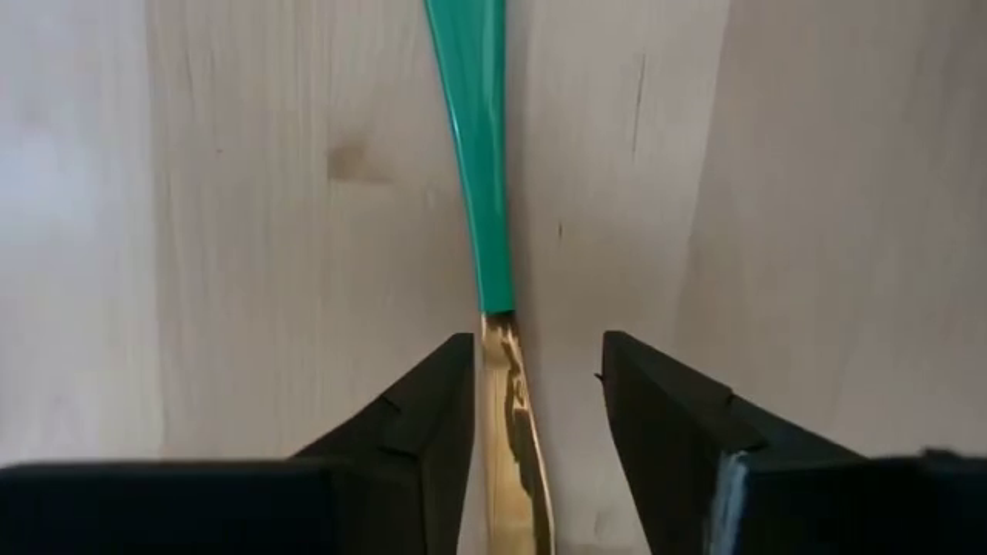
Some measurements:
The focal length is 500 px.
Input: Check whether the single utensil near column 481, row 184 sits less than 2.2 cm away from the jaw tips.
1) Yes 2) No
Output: 2)
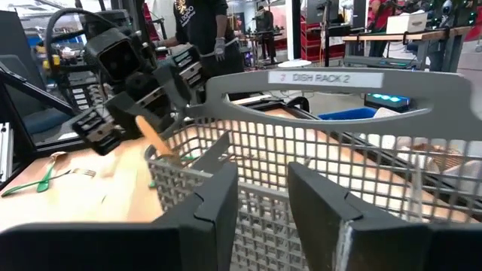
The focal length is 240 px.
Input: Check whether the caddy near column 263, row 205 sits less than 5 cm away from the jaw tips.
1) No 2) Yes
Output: 1)
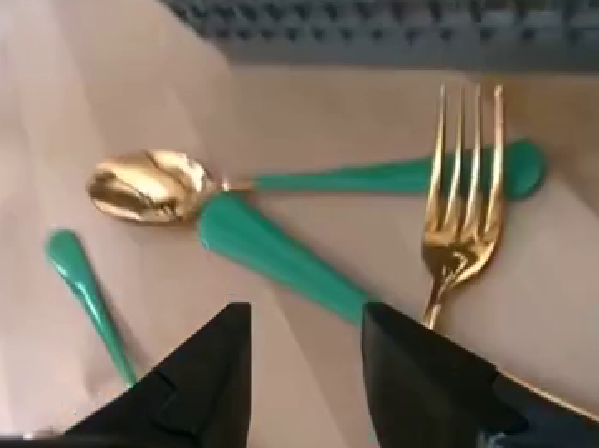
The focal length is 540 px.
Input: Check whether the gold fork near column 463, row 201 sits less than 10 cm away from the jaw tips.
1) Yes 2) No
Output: 1)
